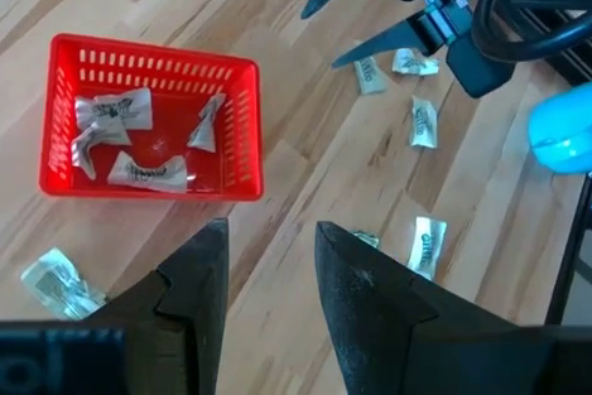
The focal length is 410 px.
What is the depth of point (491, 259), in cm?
44.1
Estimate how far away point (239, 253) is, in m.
0.347
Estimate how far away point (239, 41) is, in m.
0.393
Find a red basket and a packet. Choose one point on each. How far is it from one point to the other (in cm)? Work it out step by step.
Red basket: pixel (99, 66), depth ≈ 30.9 cm
Packet: pixel (165, 178), depth ≈ 33.0 cm
Offset in the image plane ≈ 9.8 cm
Depth offset = 33.0 − 30.9 = 2.1 cm
Distance = √(offset in the image plane² + depth offset²) = √(9.8² + 2.1²) = 10.0 cm
